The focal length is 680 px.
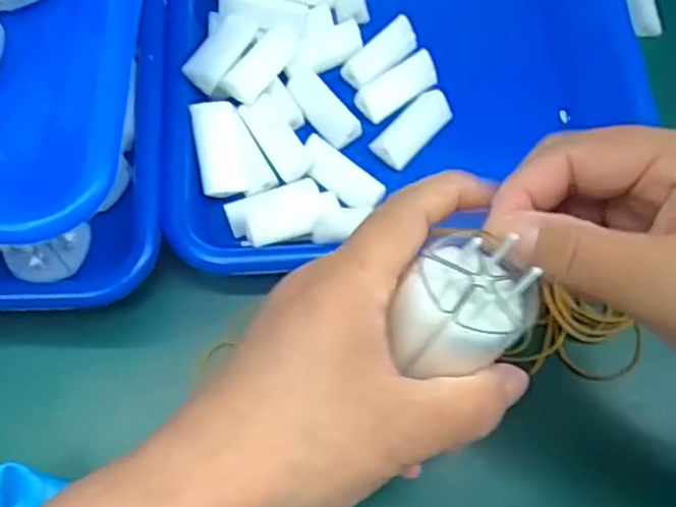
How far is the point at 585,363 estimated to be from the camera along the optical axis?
350mm

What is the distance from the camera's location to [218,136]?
33.3 cm

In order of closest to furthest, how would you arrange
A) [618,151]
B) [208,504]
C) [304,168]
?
1. [208,504]
2. [618,151]
3. [304,168]

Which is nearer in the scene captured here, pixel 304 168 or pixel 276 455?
pixel 276 455

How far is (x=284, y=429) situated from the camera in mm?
196

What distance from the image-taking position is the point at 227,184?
331 mm

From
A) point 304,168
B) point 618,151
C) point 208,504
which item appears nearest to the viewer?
point 208,504

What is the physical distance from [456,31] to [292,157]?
12.8 centimetres

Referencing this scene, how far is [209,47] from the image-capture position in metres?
0.343

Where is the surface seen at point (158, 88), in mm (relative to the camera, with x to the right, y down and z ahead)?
(-88, -81, 334)

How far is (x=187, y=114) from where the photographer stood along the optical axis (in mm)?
331

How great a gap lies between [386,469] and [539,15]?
0.958 feet

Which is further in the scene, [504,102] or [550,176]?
[504,102]

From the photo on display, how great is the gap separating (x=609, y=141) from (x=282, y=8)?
8.16 inches

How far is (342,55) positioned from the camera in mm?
366

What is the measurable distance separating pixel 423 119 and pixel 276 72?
80mm

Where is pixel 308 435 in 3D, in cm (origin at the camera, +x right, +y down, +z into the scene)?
(-0.8, 5.2, 19.6)

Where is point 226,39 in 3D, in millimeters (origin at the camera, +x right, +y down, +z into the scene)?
(-57, -109, 346)

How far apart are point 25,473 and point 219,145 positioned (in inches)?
6.58

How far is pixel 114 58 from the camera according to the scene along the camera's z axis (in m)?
0.250

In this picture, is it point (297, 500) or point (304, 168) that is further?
point (304, 168)

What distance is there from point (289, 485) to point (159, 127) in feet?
0.643

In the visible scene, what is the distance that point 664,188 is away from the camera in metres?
0.211
